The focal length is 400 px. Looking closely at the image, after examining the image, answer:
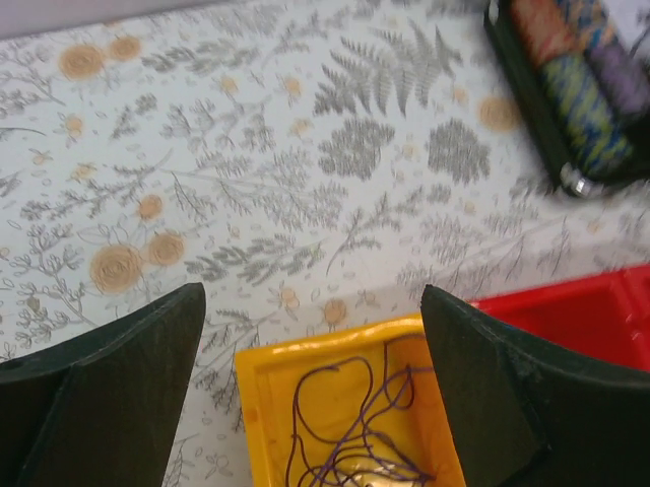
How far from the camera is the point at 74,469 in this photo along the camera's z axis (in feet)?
0.237

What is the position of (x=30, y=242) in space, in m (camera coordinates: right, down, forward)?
(-0.228, -0.003, 0.314)

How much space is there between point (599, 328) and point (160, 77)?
40.0 cm

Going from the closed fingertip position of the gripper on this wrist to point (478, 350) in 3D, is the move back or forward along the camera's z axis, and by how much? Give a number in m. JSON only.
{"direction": "back", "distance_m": 0.051}

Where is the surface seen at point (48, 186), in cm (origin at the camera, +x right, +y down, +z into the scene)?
(-22.4, -5.1, 32.8)

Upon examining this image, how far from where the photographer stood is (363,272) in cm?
31.8

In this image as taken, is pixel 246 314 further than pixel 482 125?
No

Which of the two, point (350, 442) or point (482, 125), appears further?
point (482, 125)

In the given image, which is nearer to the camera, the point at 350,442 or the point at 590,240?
the point at 350,442

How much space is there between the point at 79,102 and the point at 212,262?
0.194m

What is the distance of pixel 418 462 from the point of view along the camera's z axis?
0.876ft

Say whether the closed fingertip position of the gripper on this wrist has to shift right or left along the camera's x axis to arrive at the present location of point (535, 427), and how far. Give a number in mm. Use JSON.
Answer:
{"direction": "right", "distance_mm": 42}

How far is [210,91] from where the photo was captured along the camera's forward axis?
0.358 metres

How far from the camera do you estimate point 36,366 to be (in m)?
0.072

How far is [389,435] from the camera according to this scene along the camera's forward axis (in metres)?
0.274

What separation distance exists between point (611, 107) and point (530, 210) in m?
0.107

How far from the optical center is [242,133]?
0.348 metres

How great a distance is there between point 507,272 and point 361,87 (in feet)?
0.680

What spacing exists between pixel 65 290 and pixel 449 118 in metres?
0.353

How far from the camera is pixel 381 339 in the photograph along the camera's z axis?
22.8cm

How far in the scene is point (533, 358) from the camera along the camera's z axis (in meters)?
0.080

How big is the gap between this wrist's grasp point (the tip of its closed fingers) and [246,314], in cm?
16.8

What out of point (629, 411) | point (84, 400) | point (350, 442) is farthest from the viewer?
point (350, 442)

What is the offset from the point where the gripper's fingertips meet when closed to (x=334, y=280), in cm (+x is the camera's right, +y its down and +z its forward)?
(1.5, 0.8, 16.6)

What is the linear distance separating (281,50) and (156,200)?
0.602 feet

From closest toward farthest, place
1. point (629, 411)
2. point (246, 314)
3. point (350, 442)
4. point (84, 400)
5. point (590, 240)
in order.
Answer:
point (629, 411) < point (84, 400) < point (350, 442) < point (246, 314) < point (590, 240)

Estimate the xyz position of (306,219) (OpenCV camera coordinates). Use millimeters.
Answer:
(-9, -23, 328)
